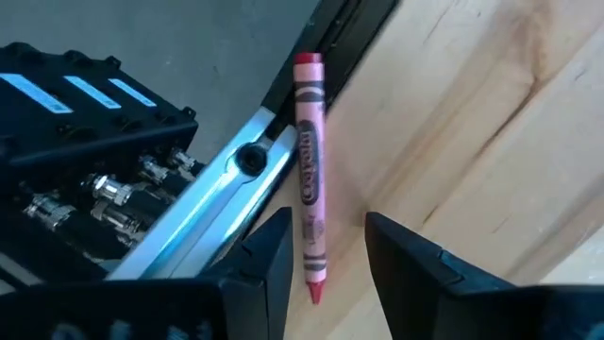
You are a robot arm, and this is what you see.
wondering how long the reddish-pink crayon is 8.7cm
